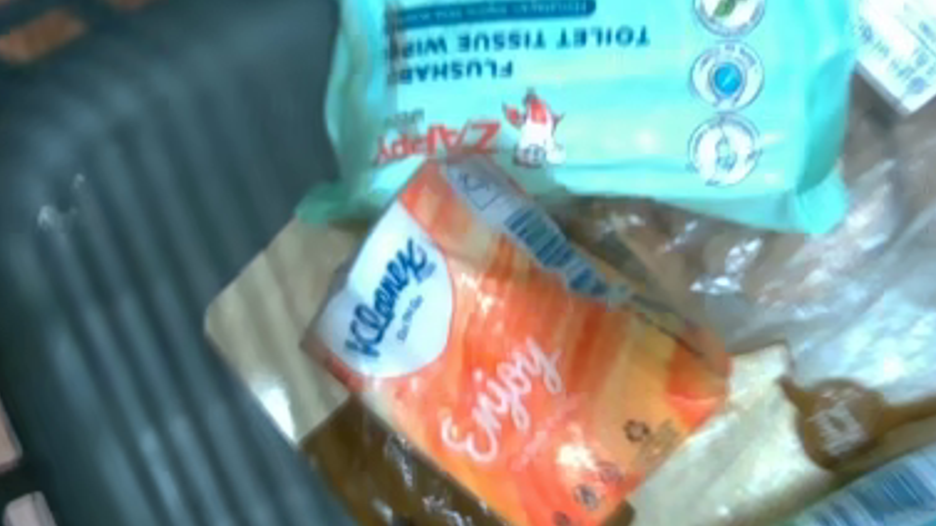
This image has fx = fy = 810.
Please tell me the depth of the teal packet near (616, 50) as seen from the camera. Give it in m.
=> 0.167 meters
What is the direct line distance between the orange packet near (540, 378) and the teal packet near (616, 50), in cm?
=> 7.0 centimeters
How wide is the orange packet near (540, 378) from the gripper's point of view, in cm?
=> 5.2 centimeters
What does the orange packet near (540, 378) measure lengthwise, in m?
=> 0.072 meters
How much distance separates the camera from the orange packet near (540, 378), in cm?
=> 15.8 centimeters
